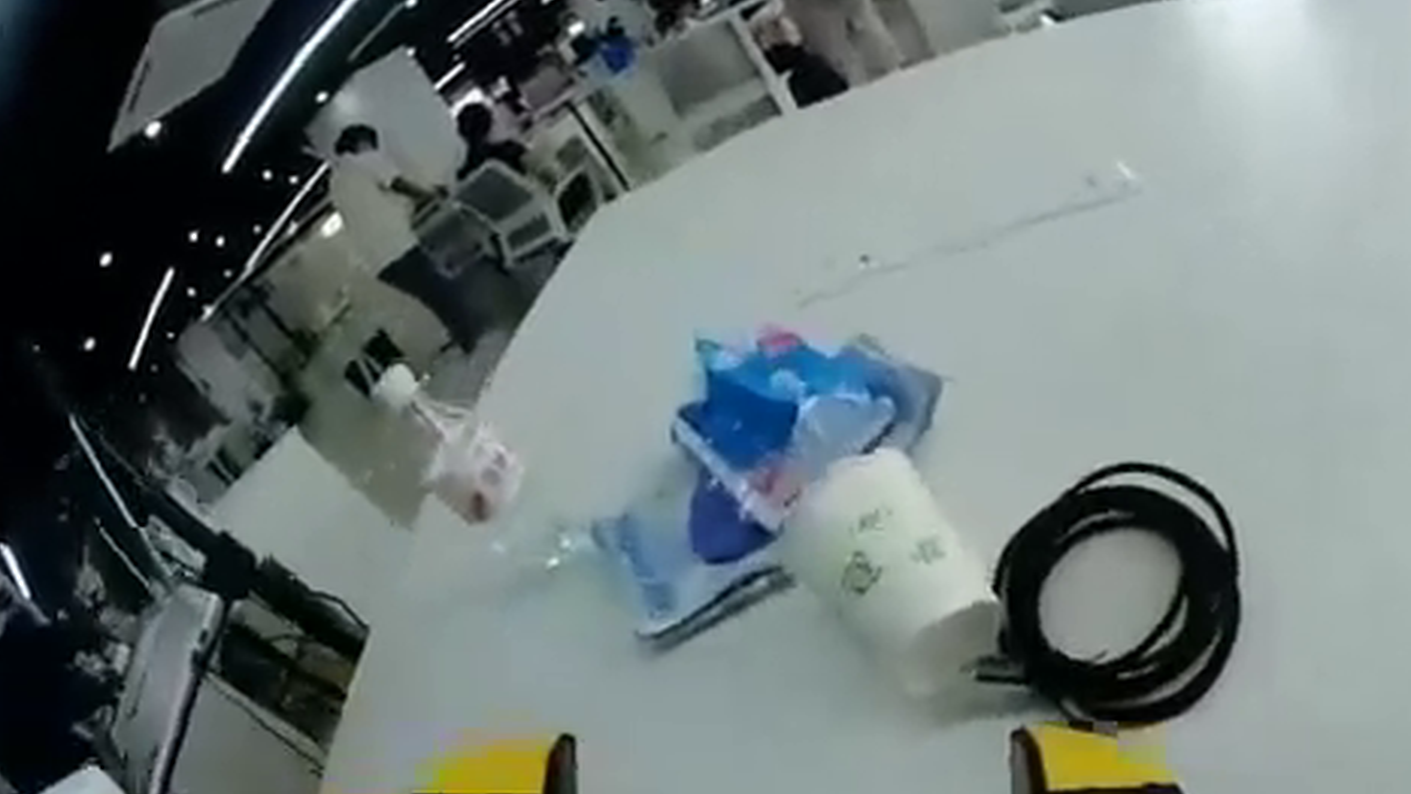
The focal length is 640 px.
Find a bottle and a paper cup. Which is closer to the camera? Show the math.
Bottle: pixel (470, 471), depth ≈ 36.4 cm
Paper cup: pixel (870, 540), depth ≈ 24.3 cm
Compare the depths: 24.3 < 36.4
Closer to the camera: paper cup
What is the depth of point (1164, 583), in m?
0.23
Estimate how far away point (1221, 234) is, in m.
0.33
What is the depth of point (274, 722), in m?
1.22
